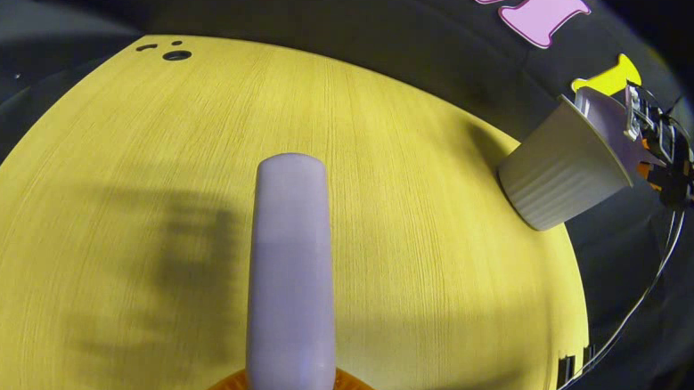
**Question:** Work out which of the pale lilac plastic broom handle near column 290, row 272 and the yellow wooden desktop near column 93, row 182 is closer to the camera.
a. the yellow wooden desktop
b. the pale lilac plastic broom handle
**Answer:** b

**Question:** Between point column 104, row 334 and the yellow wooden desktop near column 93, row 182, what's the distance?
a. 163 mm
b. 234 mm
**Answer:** a

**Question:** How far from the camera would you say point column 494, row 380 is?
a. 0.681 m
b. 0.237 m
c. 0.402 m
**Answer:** b

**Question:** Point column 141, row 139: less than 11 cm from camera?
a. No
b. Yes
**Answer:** a

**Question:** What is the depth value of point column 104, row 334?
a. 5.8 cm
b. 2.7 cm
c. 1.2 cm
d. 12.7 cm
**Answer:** d

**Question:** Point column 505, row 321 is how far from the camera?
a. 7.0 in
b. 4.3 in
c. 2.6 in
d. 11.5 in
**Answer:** d

